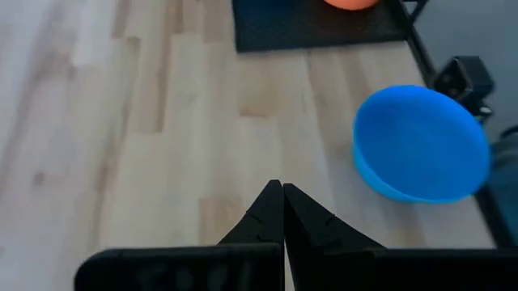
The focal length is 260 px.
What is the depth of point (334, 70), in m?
0.33
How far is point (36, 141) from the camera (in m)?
0.29
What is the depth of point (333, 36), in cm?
35.7
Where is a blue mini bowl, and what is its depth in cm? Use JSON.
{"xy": [422, 153], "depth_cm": 28.2}
